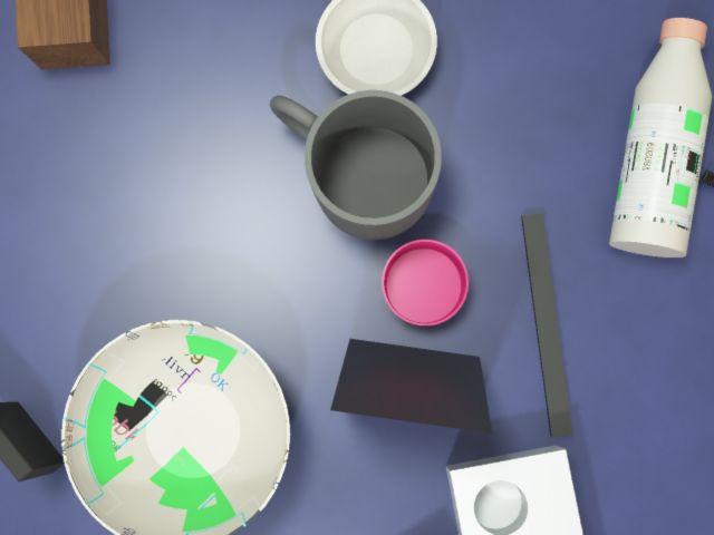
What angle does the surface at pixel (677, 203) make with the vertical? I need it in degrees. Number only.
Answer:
67
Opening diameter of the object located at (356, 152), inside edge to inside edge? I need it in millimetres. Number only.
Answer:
78
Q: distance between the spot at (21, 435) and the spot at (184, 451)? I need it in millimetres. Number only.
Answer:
110
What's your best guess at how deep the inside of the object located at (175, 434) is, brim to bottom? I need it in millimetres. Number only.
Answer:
67
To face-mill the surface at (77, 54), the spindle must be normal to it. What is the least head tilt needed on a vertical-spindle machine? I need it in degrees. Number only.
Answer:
90
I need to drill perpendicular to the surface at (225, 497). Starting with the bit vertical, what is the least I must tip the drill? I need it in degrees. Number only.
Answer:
50
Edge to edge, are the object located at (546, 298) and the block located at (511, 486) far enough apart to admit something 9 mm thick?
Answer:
no
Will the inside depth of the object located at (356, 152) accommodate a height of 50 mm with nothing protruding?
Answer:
yes
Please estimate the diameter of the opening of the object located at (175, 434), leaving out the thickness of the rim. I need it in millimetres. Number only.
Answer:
142
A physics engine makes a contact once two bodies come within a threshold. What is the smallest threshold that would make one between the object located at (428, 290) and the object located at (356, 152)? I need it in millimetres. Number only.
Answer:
10
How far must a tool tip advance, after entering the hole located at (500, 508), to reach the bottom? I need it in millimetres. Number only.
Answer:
37
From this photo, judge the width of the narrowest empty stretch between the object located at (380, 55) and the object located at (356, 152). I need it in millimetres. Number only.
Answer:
10
